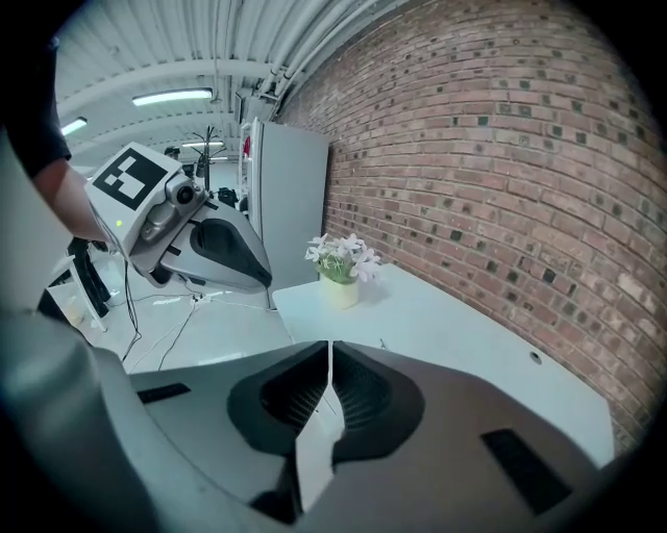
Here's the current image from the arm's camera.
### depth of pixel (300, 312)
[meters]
~0.44 meters

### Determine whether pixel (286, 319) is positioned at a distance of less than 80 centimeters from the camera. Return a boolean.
true

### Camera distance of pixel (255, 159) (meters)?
~0.87 meters

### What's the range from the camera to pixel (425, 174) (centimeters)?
~60 centimeters

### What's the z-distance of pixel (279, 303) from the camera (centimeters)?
~46 centimeters

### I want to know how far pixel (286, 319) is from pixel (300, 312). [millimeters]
~46 millimeters

